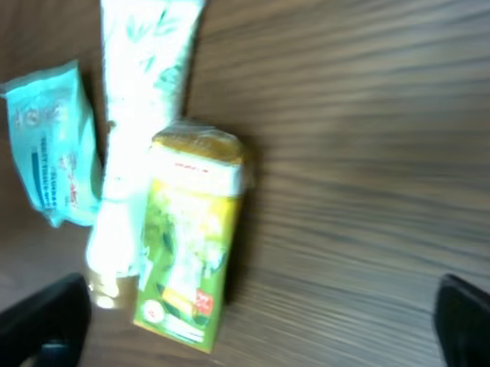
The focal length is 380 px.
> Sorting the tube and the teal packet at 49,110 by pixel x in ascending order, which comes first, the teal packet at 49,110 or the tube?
The teal packet.
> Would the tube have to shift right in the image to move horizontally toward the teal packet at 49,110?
No.
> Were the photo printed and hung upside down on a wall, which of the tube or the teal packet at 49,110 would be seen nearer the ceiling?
The teal packet.
